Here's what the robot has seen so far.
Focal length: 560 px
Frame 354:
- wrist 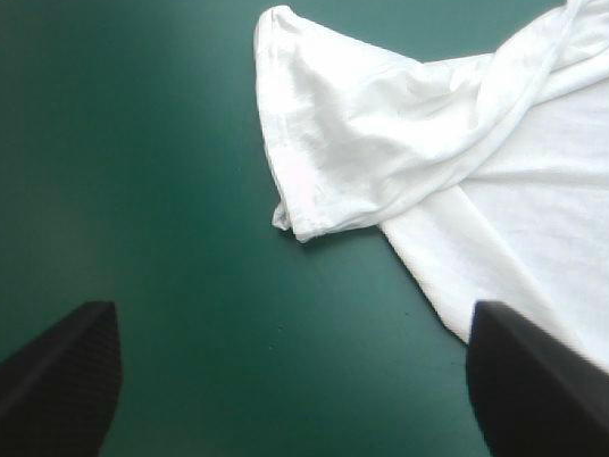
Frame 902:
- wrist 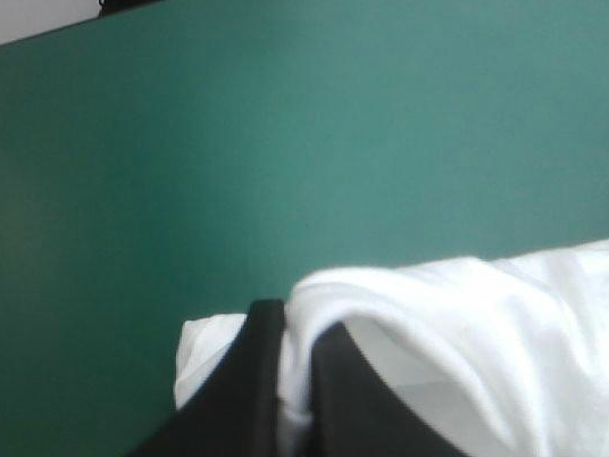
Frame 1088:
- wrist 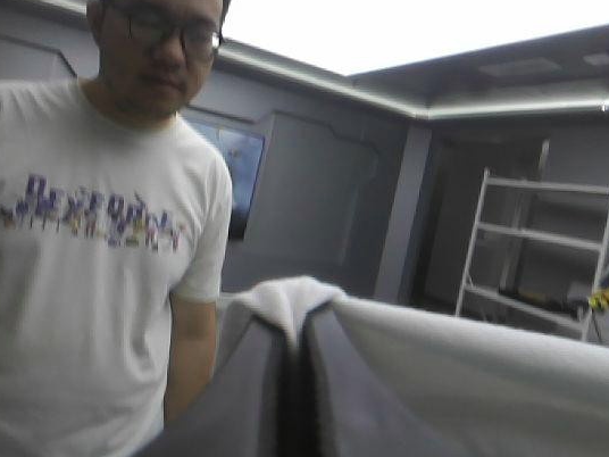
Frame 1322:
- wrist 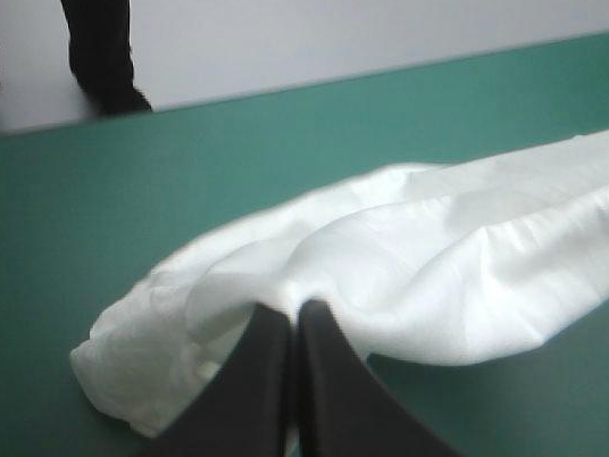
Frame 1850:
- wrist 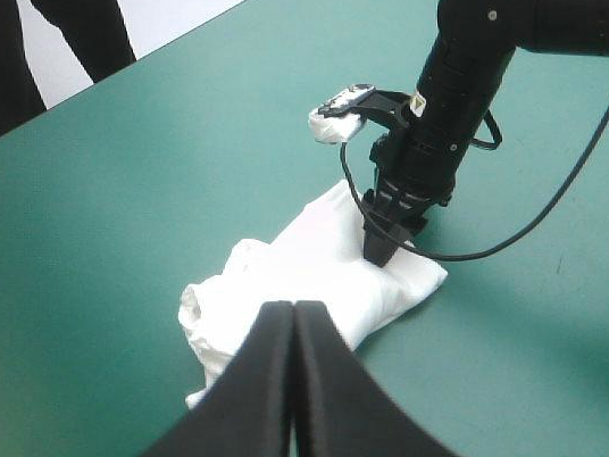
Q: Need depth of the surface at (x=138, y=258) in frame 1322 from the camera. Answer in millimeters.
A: 401 mm
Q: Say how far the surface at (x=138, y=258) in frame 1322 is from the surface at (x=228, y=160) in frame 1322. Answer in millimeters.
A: 111 mm
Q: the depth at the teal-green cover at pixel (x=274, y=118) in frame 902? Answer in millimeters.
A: 339 mm
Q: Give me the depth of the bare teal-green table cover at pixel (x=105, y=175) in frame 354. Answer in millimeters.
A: 464 mm
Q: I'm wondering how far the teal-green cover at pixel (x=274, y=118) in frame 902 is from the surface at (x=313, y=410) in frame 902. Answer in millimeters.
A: 265 mm
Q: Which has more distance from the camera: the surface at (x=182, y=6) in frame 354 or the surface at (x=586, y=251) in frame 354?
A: the surface at (x=182, y=6) in frame 354
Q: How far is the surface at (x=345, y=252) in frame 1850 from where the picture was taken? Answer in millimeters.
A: 512 mm
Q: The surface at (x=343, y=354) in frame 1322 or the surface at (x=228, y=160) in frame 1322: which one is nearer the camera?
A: the surface at (x=343, y=354) in frame 1322
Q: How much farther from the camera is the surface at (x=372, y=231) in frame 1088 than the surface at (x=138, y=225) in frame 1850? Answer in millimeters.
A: 4389 mm
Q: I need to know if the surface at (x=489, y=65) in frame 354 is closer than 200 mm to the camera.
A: no
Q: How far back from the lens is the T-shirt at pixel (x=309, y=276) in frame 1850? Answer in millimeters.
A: 501 mm
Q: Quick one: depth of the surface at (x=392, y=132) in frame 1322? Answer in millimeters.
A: 514 mm
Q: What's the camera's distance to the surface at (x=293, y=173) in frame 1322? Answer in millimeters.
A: 467 mm
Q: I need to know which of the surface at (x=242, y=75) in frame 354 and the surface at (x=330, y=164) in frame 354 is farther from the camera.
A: the surface at (x=242, y=75) in frame 354
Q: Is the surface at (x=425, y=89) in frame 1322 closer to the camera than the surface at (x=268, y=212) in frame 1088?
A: yes
